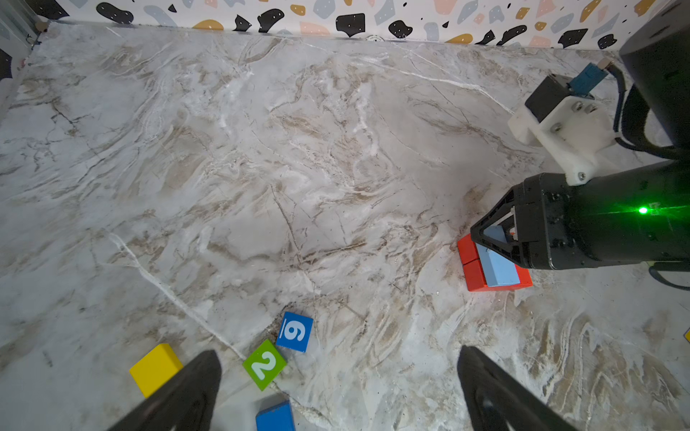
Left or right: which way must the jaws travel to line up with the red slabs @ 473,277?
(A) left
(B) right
(B)
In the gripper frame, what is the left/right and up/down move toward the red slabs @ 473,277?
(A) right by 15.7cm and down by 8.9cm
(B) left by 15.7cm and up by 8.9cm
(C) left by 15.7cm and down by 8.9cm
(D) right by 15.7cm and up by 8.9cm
(A)
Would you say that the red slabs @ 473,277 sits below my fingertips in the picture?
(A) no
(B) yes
(A)
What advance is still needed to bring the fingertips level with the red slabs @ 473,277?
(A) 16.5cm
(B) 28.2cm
(A)
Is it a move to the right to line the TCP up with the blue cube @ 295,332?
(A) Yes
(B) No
(B)
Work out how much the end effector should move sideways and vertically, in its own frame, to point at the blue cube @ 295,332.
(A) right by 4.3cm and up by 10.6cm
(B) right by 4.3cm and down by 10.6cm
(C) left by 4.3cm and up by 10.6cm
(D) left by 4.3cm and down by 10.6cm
(D)
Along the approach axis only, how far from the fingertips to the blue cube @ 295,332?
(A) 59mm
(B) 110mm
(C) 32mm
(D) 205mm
(B)
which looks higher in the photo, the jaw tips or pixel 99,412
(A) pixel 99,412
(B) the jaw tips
(B)
